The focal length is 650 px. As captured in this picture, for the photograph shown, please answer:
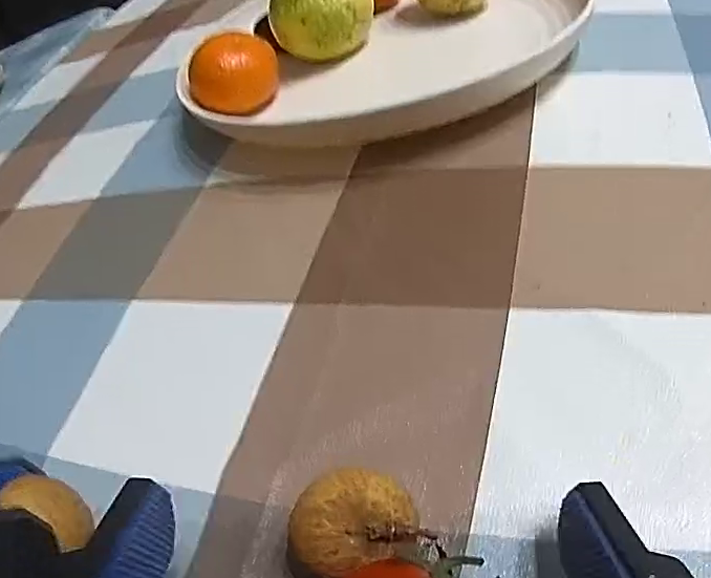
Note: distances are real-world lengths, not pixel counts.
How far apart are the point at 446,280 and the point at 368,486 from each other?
78 mm

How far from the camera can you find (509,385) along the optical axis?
0.511 ft

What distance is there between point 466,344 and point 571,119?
110mm

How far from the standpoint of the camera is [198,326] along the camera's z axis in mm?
202

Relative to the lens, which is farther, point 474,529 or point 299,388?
point 299,388

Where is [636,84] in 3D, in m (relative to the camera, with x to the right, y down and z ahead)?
(0.112, -0.083, 0.232)

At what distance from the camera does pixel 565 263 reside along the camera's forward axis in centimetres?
17.8

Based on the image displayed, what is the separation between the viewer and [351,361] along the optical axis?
0.175 meters

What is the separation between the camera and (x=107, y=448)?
178 mm

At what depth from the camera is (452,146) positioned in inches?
9.13

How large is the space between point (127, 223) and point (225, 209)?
5.0 centimetres

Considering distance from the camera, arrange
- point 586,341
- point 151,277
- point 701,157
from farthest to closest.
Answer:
point 151,277 > point 701,157 > point 586,341

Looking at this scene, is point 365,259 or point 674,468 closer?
point 674,468

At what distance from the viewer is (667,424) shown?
135mm

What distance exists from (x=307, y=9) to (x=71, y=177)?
14.9cm

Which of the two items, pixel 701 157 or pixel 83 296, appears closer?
pixel 701 157

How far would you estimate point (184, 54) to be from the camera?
393 millimetres

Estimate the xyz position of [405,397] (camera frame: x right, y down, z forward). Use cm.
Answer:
(1.3, 2.7, 16.2)

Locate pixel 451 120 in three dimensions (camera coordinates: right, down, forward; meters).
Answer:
(0.034, -0.061, 0.225)

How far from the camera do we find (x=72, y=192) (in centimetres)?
30.1

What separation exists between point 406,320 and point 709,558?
4.04 inches

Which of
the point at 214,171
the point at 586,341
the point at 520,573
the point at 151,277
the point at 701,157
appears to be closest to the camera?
the point at 520,573

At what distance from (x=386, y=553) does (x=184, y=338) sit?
4.33 inches
